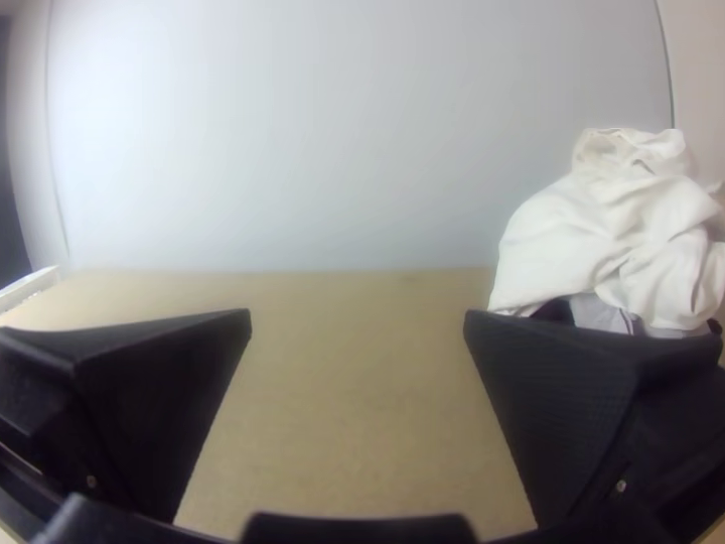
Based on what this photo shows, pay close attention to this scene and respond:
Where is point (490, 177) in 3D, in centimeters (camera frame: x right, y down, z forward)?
(24.3, -17.3, 60.4)

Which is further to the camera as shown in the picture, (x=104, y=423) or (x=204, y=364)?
(x=204, y=364)

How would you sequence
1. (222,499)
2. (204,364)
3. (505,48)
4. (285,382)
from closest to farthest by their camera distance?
(204,364)
(222,499)
(285,382)
(505,48)

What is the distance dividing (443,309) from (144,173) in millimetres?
816

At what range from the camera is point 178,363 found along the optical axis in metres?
0.07

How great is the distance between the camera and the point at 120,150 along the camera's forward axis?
758 millimetres

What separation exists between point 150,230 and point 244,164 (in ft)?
1.23

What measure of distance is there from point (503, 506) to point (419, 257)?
55.0 cm

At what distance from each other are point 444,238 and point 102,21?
1181 millimetres

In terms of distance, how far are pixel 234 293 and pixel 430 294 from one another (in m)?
0.32

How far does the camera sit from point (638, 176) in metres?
0.19

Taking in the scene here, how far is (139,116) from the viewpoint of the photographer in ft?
2.31

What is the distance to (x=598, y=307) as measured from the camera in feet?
0.79

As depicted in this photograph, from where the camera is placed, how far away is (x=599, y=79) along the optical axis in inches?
18.81

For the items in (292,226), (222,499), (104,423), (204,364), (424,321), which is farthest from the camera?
(292,226)

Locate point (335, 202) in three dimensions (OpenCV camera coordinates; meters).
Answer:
(-0.054, -0.138, 0.686)

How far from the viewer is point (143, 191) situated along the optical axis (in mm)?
785

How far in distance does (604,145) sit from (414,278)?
352 millimetres

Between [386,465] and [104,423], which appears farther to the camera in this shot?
[386,465]

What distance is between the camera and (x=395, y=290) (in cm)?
51.7

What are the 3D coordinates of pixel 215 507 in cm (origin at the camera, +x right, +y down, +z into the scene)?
(-10.5, 17.7, 19.4)

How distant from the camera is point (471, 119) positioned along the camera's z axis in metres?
0.57

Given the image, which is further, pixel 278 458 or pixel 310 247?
pixel 310 247
